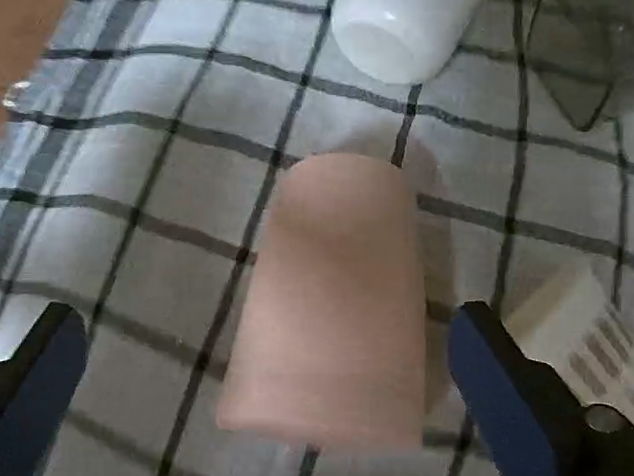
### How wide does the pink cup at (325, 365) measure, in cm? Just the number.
6.4

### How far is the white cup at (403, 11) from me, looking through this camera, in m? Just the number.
0.239

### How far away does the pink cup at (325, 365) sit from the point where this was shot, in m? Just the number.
0.160

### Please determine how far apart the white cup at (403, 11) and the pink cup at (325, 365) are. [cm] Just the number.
16.3

